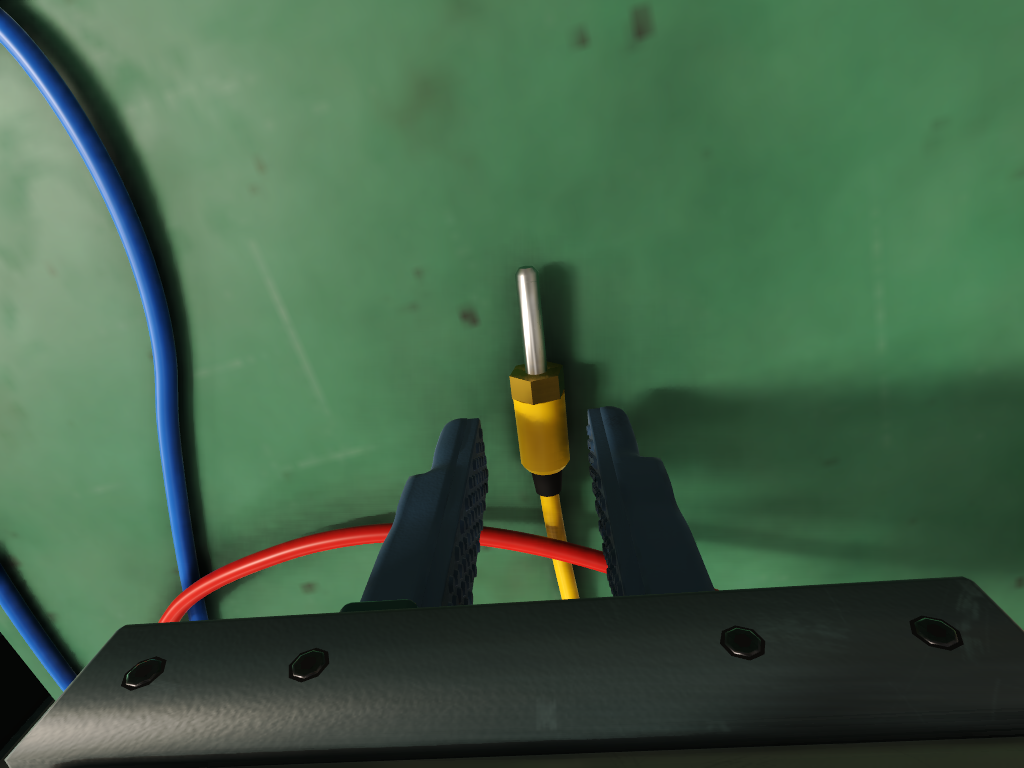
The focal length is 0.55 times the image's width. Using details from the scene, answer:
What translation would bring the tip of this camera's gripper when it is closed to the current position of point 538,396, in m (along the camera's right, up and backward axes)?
(0.000, 0.014, 0.003)

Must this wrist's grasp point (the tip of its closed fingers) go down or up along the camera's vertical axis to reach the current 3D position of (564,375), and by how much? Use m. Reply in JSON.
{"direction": "up", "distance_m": 0.020}

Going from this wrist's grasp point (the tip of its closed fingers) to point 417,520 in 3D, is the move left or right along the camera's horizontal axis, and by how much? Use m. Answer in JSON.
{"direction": "left", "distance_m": 0.026}

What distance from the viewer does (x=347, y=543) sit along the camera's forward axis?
0.598 ft

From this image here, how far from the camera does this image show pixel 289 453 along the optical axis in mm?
187

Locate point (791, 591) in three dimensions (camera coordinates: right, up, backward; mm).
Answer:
(34, -26, -71)

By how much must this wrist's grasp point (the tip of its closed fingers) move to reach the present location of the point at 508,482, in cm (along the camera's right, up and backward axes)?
(-0.8, -1.5, -2.5)

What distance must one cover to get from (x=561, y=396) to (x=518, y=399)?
0.01m

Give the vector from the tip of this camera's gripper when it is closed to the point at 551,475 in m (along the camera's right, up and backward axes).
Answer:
(0.005, -0.010, -0.009)

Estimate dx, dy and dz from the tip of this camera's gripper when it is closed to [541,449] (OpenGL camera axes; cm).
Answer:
(0.2, -0.2, -0.3)

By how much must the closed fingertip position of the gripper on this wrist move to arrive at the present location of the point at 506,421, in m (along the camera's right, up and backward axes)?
(-0.009, 0.005, -0.017)

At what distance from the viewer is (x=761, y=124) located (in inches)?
5.72

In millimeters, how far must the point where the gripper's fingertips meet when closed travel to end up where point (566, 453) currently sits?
12

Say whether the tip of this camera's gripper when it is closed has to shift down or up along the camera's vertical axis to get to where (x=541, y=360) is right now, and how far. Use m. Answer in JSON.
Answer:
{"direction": "up", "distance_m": 0.023}

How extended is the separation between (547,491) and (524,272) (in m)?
0.07

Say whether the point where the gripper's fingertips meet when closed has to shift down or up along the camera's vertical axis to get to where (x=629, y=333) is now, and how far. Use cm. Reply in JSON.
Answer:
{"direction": "up", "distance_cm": 3.2}

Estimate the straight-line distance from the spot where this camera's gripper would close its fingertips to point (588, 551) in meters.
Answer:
0.04

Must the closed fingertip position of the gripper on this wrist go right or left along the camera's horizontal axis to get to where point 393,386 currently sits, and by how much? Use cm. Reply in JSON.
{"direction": "left", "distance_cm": 4.3}

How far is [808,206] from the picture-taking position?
0.15m

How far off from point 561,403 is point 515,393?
1.3 centimetres
